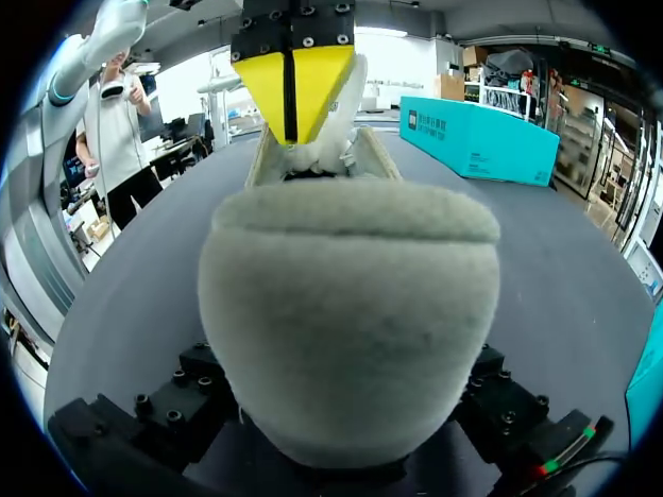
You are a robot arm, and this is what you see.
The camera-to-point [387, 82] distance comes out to 298 centimeters.
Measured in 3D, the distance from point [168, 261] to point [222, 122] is 205 centimeters.
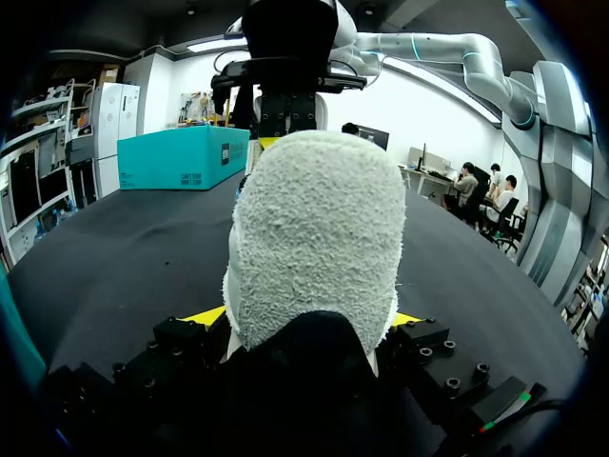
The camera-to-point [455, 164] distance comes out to 296 centimeters.
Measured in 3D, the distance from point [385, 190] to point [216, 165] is 44 centimeters.
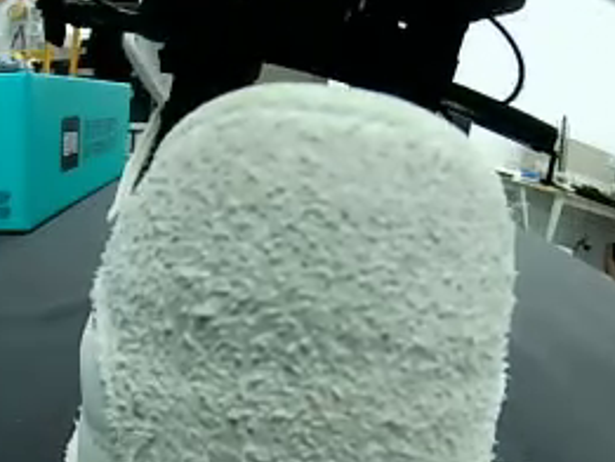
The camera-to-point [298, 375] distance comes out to 6 centimeters.
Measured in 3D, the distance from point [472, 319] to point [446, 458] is 2 centimeters.
